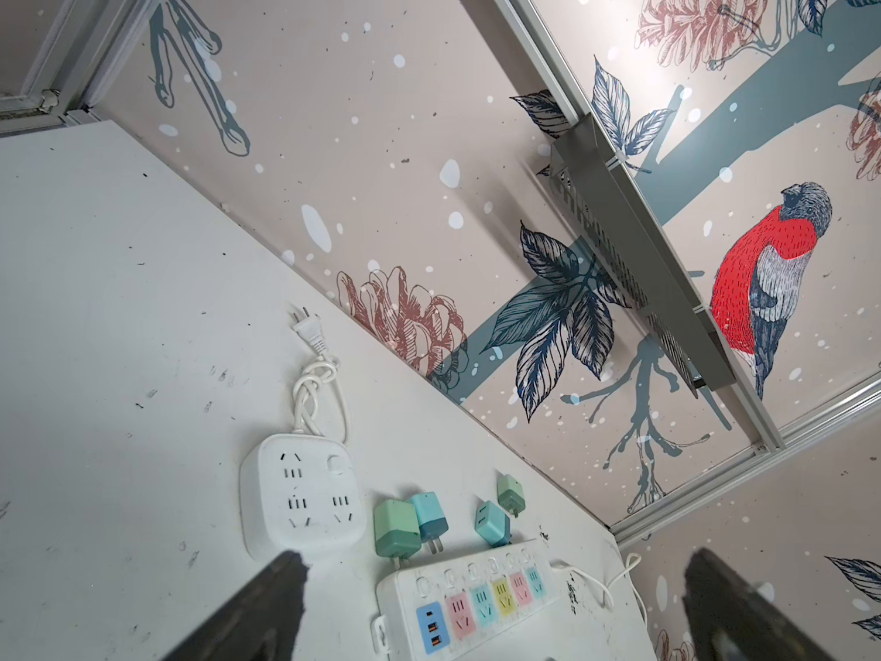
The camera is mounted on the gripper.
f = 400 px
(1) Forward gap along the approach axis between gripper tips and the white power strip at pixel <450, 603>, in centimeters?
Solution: 18 centimeters
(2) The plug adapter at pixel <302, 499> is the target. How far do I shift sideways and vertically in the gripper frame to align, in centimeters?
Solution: left: 15 centimeters; down: 17 centimeters
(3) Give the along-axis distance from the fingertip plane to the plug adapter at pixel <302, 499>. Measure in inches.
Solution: 7 inches
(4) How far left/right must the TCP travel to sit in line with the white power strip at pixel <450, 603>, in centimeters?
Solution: left: 4 centimeters
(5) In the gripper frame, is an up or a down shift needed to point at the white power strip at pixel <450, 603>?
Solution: down
